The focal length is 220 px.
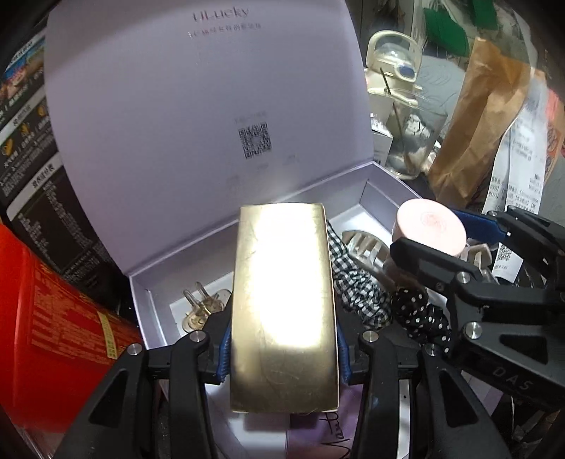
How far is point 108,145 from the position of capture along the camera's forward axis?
3.11 inches

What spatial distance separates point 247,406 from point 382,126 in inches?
10.49

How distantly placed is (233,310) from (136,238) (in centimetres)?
7.6

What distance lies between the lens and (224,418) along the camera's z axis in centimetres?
10.9

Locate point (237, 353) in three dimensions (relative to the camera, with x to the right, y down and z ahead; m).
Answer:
(-0.018, 0.047, 0.079)

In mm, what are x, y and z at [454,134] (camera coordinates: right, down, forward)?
(203, -122, 171)

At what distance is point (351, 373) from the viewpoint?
6.3 centimetres

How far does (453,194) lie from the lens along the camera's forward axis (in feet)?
0.63

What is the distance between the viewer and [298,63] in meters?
0.11

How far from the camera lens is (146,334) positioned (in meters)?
0.10

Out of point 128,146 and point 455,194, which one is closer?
point 128,146

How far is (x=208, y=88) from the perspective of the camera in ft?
0.30

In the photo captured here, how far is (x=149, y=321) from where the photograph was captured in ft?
0.36

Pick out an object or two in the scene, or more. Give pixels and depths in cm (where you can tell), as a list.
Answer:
- open lavender gift box [141,282]: 12.1 cm
- red tin [53,317]
- shiny gold rectangular case [282,300]: 9.2 cm
- compact [428,227]: 10.5 cm

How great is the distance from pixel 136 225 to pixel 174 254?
0.103ft

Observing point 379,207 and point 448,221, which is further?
point 379,207

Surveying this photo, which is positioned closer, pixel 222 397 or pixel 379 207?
pixel 222 397

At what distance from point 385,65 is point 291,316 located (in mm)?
353
